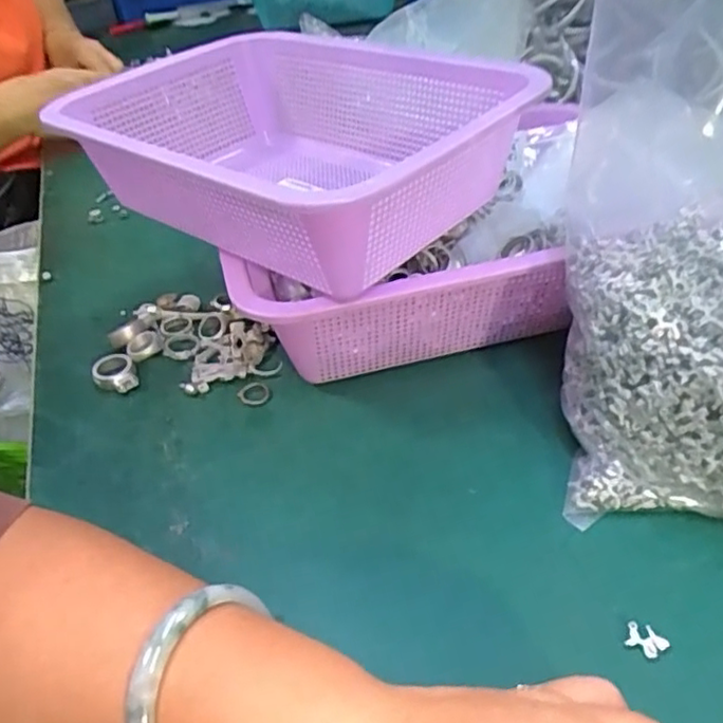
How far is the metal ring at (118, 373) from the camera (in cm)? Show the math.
Edge pixels: (91, 374), (137, 374)
Physical size: about 3.0 cm
Apparent size = 137 - 91 = 46 px
Focal length: about 660 px
Distance from the camera = focal length * physical size / apparent size = 660 * 3.0 / 46 = 43.0 cm
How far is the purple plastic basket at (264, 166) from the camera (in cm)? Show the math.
Edge pixels: (39, 117), (500, 182)
Physical size: about 28.1 cm
Apparent size = sqrt((500 - 39)^2 + (182 - 117)^2) = 466 px
Distance from the camera = focal length * physical size / apparent size = 660 * 28.1 / 466 = 39.8 cm
